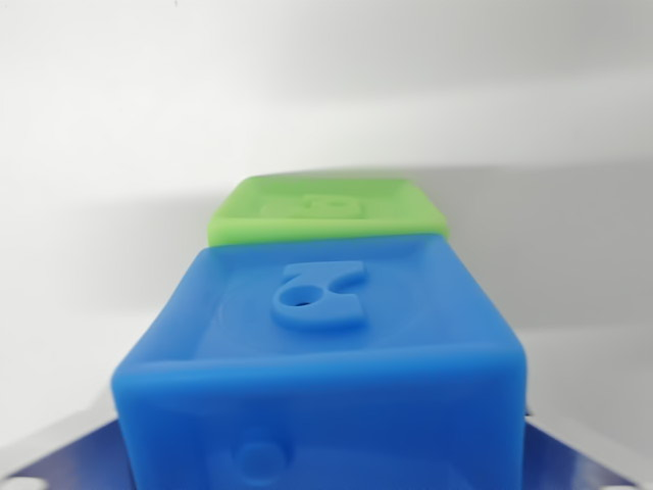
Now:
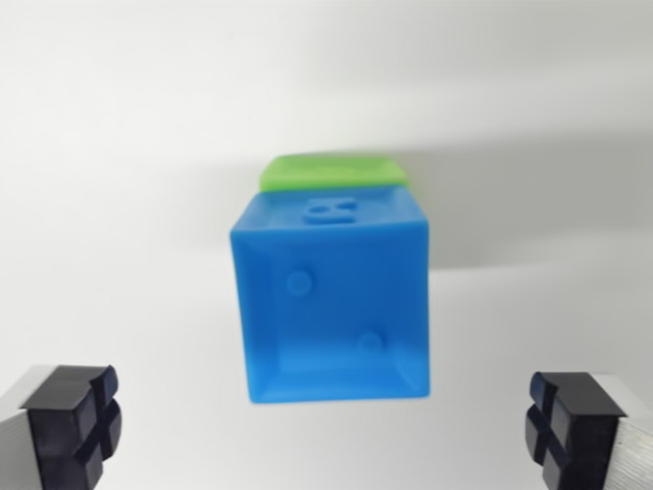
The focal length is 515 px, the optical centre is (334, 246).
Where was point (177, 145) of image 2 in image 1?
[103, 162]
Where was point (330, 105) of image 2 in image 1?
[322, 105]
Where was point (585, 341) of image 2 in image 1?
out of view
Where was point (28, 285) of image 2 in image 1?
out of view
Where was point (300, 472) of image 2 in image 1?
out of view
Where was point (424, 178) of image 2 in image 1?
[456, 207]
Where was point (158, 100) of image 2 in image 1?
[74, 98]
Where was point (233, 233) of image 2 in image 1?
[120, 374]
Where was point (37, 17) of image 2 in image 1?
out of view
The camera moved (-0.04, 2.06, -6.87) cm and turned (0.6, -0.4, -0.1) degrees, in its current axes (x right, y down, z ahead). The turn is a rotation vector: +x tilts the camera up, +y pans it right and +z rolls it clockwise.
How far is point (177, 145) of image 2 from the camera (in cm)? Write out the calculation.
Match in image 1: (103, 162)
Lens distortion: small
With the camera's turn undone = (103, 162) rotated by (-0.6, 0.4, 0.1) degrees = (108, 167)
Disparity in x = 108 − 177 = -69 px
Pixels from centre = 108 − 334 = -226 px
Depth = (focal length × move right − pixels from centre × move ahead) ÷ disparity = (515 × (-0.04) − (-226) × (-6.87)) ÷ (-69) = (-20.6 − 1552.62) ÷ (-69) = -1573.22 ÷ (-69) = 22.8 cm
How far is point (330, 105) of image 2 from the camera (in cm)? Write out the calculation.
Match in image 1: (322, 105)
Lens distortion: small
With the camera's turn undone = (322, 105) rotated by (-0.6, 0.4, 0.1) degrees = (326, 111)
Disparity in y = 111 − 105 = 6 px, too small to triangulate
Depth ≈ 22.6 cm
